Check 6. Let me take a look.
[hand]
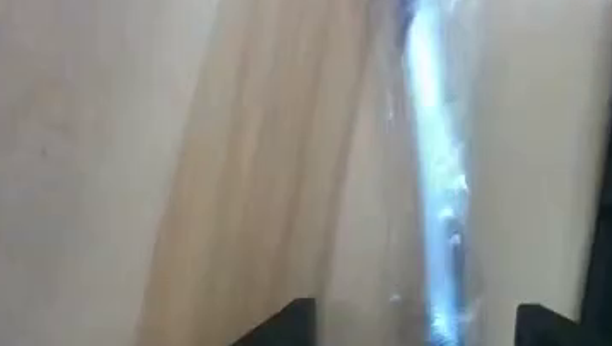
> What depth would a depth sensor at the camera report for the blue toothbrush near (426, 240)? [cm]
12
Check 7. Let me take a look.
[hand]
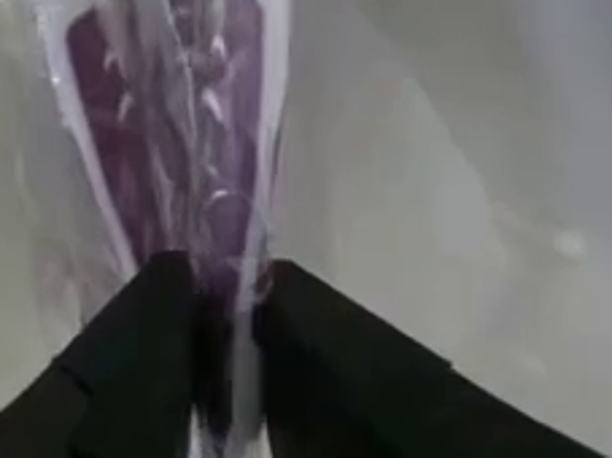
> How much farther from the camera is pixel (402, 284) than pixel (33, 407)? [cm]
12
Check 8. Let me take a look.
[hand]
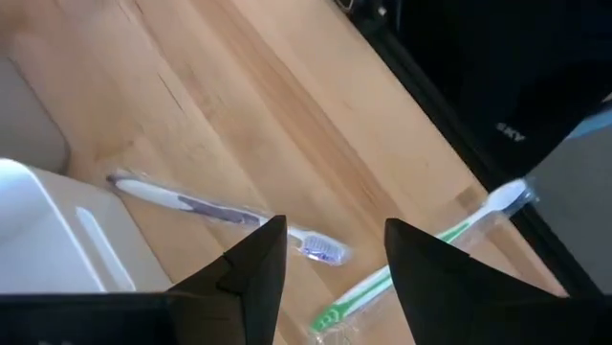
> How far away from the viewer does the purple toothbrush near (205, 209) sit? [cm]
23
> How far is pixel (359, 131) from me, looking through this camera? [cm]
24
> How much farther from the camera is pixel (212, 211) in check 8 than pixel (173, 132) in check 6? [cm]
12
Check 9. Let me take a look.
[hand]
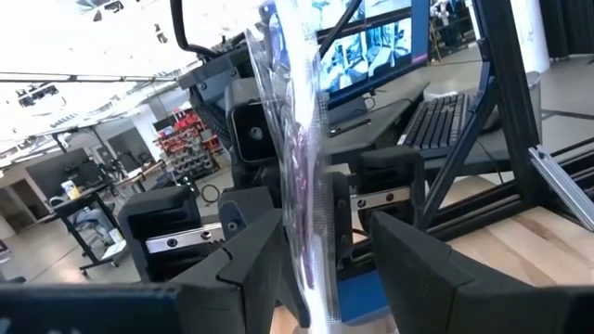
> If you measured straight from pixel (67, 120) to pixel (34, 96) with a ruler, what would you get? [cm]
47
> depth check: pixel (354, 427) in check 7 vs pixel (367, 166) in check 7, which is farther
pixel (367, 166) in check 7
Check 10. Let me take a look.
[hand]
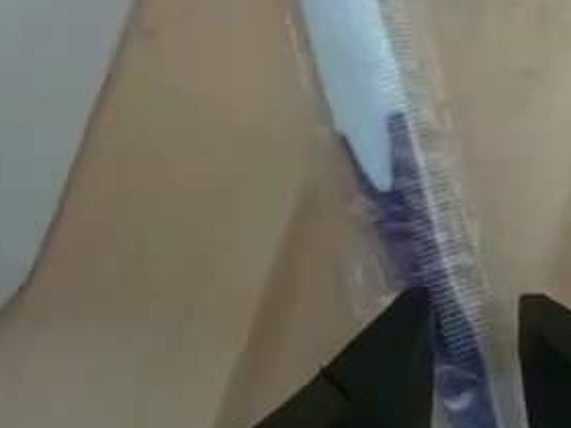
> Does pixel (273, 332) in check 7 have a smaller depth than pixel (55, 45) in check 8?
Yes.
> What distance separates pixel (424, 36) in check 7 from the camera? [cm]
17
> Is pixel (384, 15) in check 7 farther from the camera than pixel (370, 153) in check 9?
No.
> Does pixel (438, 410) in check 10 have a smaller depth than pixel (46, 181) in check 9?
Yes.
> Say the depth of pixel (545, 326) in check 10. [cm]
9
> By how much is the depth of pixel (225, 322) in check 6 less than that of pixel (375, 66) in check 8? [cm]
14
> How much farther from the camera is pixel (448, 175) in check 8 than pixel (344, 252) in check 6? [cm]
13
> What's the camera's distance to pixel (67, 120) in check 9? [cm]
433
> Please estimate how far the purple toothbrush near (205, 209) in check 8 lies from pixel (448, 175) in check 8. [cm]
19
